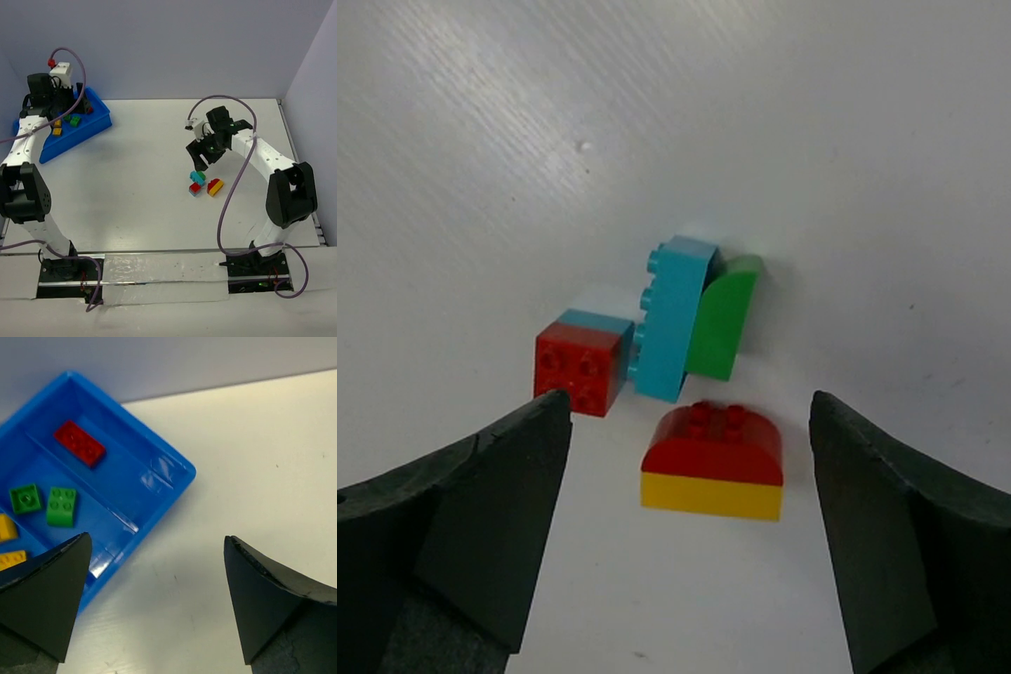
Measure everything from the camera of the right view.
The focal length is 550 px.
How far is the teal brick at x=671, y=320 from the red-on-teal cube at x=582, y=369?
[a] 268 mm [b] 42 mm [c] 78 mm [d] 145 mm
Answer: b
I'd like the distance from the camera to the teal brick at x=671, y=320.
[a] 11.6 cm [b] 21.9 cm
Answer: b
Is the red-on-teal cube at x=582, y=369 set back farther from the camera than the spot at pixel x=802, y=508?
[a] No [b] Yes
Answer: a
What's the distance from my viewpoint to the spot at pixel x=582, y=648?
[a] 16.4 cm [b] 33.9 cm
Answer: b
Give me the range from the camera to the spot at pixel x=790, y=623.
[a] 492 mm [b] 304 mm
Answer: b
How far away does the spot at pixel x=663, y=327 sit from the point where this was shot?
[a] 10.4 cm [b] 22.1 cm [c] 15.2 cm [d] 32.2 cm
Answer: b
